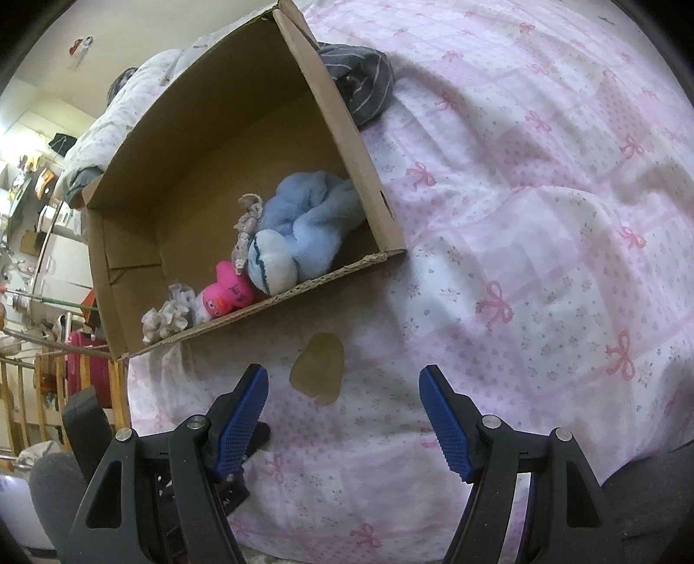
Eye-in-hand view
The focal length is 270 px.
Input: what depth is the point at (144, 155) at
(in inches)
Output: About 6.8 inches
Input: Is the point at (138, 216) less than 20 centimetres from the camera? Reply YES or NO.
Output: NO
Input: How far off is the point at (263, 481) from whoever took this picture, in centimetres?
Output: About 17.8 centimetres
